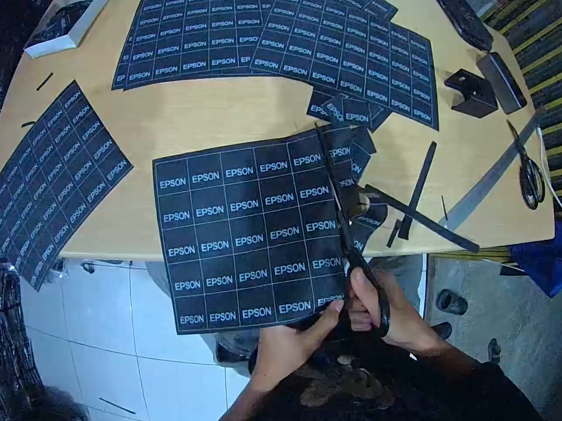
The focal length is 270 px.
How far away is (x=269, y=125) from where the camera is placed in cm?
31.7

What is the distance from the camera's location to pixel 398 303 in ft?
0.81

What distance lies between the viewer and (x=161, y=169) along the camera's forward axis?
29.8 centimetres

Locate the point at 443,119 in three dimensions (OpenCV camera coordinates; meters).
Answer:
(0.261, -0.149, 0.357)

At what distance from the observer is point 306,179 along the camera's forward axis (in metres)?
0.30

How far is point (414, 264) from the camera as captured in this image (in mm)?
656

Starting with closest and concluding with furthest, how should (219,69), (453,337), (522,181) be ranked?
(219,69) < (522,181) < (453,337)

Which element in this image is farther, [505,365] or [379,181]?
[505,365]

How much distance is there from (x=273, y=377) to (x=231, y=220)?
18.5cm

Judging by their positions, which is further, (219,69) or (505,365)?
(505,365)

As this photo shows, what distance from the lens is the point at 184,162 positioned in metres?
0.30

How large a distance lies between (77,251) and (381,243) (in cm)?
116.5

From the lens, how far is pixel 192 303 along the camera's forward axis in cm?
28.3

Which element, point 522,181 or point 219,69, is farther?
point 522,181

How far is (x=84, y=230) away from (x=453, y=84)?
1285 millimetres

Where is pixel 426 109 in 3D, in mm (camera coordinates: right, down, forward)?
(226, -160, 352)

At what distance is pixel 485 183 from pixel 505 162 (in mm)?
97

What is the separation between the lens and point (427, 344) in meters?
0.24

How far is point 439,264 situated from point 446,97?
3.515 feet

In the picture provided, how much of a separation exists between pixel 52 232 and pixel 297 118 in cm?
36.9

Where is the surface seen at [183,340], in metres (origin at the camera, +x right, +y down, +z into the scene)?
(-0.401, 0.531, 0.951)

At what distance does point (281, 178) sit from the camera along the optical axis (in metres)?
0.31

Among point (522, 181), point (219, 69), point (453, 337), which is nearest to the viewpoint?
point (219, 69)
